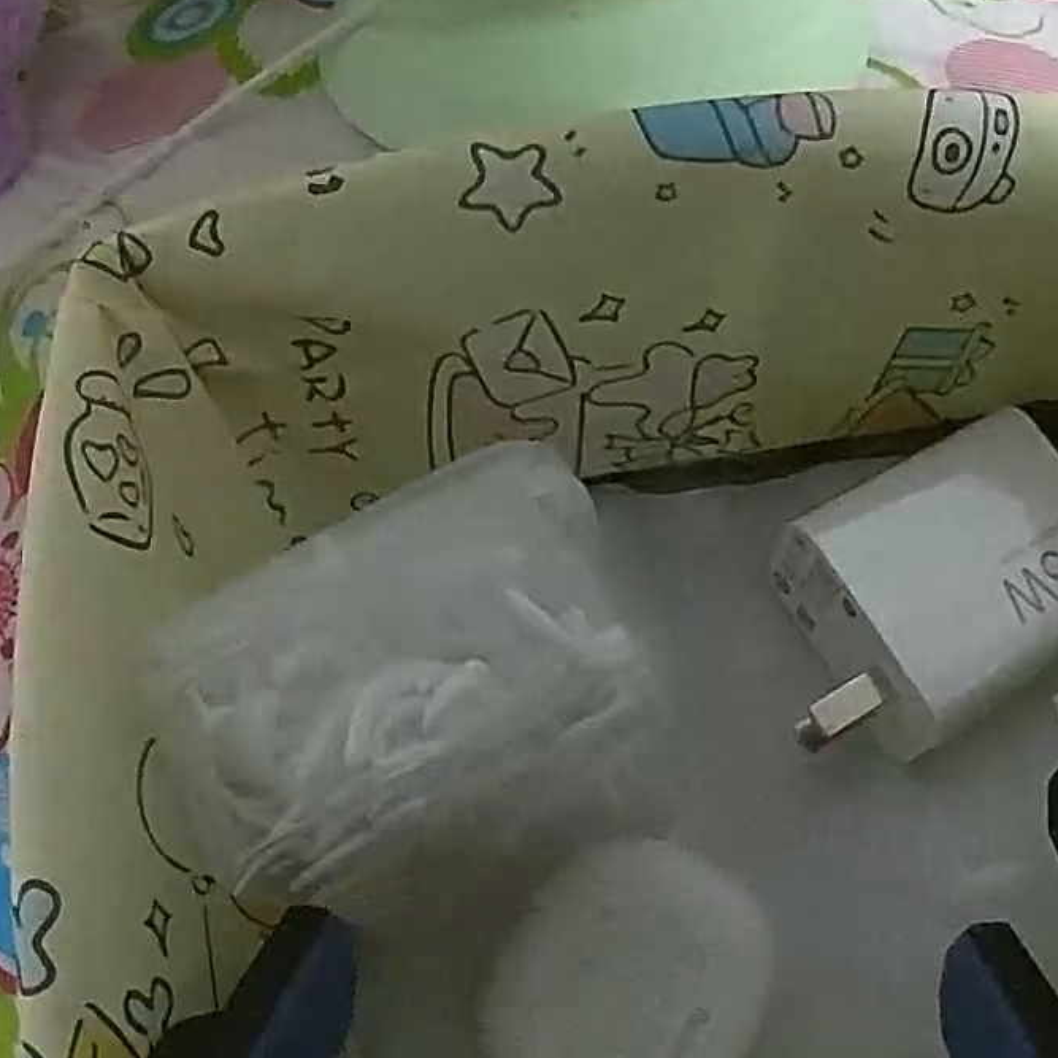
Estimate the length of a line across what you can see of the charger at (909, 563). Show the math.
True size ≈ 4.5 cm
Edges: (857, 487), (1002, 699)
Size in the image = √((1002 − 857)² + (699 − 487)²) = 257 px
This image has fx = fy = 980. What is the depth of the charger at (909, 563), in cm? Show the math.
Distance = focal length × true size ÷ size in the image = 980 × 4.5 ÷ 257 = 17.2 cm
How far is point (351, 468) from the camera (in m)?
0.166
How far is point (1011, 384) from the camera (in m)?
0.178
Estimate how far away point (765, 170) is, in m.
0.122
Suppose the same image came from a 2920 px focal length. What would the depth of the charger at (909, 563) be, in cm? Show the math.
Distance = focal length × true size ÷ size in the image = 2920 × 4.5 ÷ 257 = 51.1 cm
